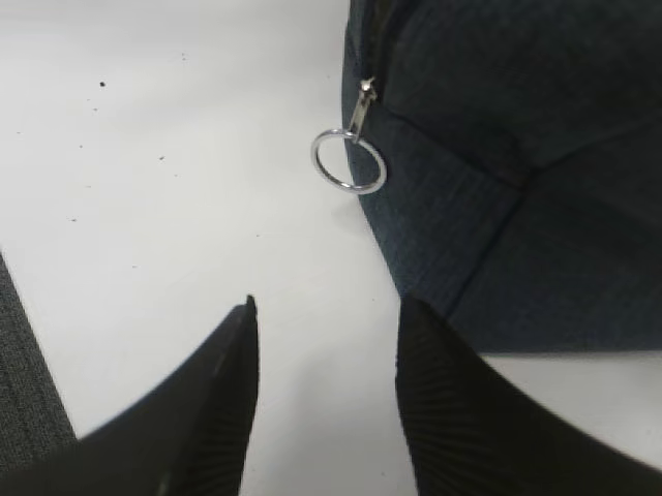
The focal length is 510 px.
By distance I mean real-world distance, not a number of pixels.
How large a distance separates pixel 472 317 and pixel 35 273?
0.601 ft

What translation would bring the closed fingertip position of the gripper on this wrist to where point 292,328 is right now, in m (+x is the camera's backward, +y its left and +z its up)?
(-0.097, 0.016, -0.017)

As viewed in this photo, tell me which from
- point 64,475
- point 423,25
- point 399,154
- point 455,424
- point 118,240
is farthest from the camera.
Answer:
point 118,240

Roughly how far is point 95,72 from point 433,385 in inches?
10.77

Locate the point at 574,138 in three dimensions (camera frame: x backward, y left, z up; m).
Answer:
(-0.114, -0.054, 0.020)

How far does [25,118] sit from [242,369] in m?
0.235

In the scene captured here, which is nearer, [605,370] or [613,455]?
[613,455]

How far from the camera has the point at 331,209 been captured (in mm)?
249

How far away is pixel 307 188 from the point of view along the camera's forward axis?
253 mm

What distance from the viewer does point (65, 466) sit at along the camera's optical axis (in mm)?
63

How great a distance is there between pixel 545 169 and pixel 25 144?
0.805 ft

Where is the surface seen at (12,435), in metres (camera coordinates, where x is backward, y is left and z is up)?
(-0.184, 0.115, -0.074)

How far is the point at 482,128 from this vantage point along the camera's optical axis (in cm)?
13.3

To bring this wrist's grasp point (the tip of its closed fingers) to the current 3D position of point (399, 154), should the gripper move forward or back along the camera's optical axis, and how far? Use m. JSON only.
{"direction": "forward", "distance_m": 0.049}

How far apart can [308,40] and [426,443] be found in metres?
0.270

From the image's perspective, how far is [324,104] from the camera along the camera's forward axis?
284 millimetres

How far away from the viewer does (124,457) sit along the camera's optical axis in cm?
6.5

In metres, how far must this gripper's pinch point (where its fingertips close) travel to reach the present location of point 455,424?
0.045

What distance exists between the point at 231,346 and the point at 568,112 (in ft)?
0.271

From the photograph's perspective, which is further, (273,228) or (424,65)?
(273,228)

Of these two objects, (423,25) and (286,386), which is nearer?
(423,25)

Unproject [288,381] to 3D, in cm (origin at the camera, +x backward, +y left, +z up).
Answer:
(-20.6, 1.8, -6.2)

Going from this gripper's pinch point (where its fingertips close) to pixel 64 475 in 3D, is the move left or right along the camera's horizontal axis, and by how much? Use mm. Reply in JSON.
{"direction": "left", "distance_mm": 30}

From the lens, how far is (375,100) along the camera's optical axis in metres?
0.162

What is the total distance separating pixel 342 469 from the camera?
190 mm

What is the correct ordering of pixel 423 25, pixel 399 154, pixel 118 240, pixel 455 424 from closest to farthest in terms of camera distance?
pixel 455 424, pixel 423 25, pixel 399 154, pixel 118 240

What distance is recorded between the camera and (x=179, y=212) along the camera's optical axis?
0.783ft
